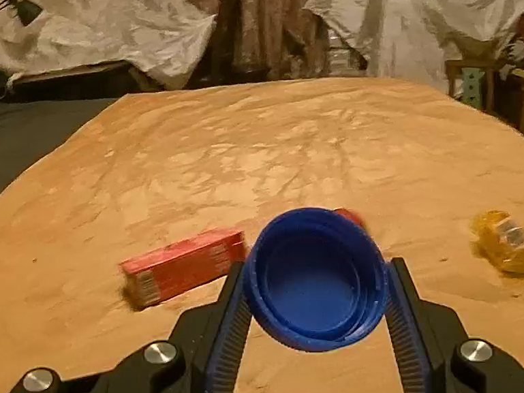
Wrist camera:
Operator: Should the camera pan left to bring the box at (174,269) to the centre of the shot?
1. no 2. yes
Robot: 2.
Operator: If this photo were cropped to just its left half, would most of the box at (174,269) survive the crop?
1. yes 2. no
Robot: 1.
